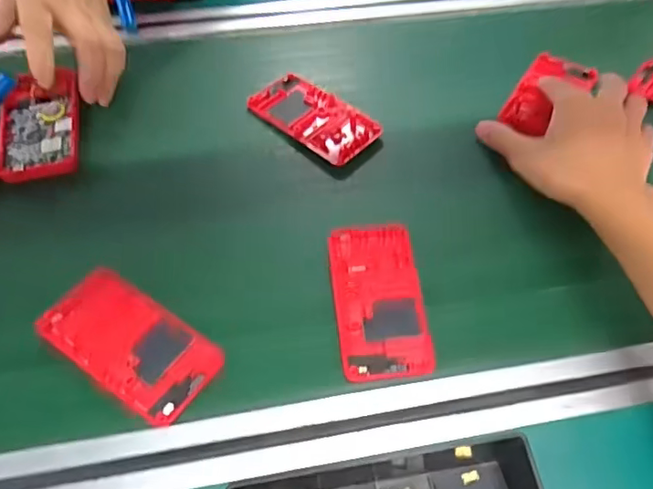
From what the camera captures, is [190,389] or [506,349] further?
[506,349]

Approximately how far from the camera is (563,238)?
0.439 meters

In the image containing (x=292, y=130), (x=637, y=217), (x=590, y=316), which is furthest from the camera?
(x=292, y=130)

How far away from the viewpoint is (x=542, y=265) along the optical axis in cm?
44.4

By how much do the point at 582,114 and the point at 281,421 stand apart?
311mm

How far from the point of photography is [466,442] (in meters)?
0.334

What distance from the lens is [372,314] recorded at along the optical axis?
0.390 m

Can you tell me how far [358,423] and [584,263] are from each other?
8.64 inches

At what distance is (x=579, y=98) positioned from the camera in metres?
0.434

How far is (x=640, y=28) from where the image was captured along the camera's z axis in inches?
26.66

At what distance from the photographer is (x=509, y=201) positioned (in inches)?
18.28

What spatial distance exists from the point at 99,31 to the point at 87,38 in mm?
17

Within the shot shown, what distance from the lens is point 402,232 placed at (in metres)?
0.430

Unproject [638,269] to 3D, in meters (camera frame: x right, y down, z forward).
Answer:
(0.200, 0.016, 0.349)

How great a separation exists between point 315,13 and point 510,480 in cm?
56.3

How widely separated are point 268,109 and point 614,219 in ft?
1.007

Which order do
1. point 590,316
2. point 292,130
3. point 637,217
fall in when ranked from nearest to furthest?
point 637,217
point 590,316
point 292,130

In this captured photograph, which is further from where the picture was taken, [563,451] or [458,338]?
[458,338]

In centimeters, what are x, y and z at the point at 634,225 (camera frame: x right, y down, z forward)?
(19.7, -1.2, 34.8)

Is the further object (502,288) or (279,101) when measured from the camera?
(279,101)

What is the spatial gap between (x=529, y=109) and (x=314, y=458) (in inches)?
14.23

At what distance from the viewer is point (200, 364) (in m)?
0.380

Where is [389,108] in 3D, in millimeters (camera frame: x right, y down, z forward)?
(90, -195, 795)
